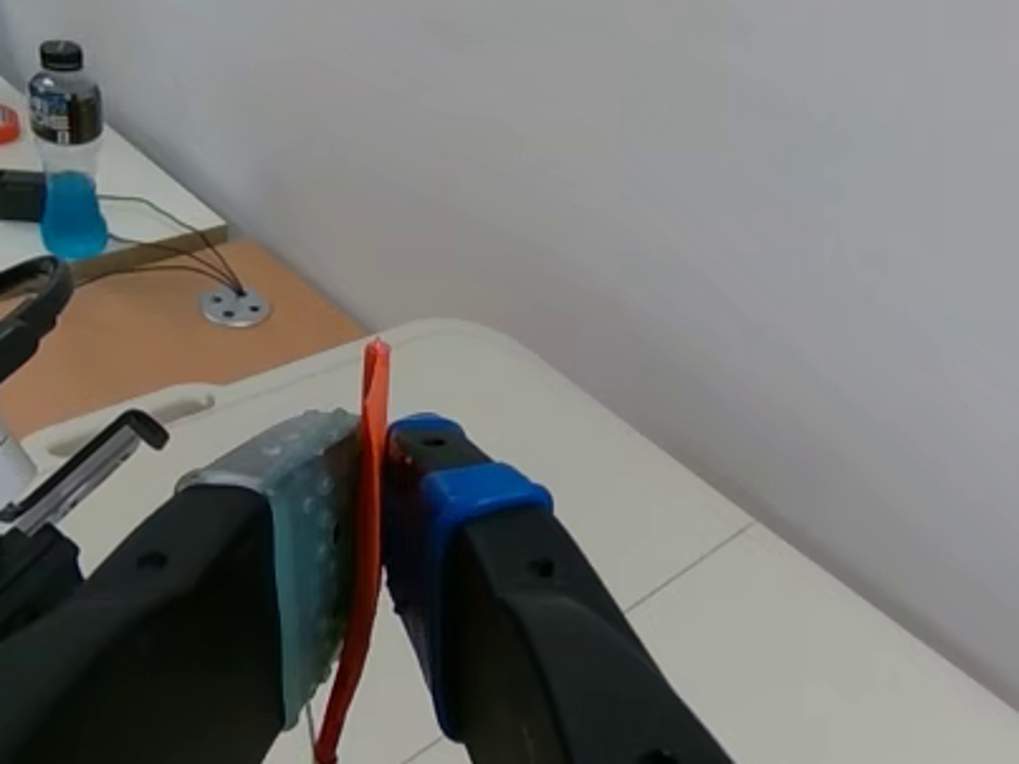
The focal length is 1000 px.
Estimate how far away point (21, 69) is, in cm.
141.5
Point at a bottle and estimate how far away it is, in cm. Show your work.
Pixel: (67, 104)
Endpoints: (59, 40), (80, 257)
Apparent span = √((80 − 59)² + (257 − 40)²) = 218 px
True span ≈ 22.1 cm
Depth = focal length × true span / apparent span = 1000 × 22.1 / 218 = 101.4 cm
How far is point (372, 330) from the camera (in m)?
1.048
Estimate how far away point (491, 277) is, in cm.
89.1
